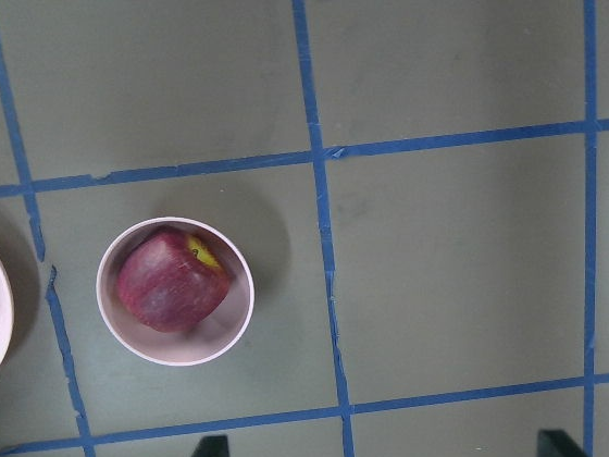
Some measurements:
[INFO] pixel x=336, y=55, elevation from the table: 0.00 metres
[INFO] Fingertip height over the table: 0.29 metres
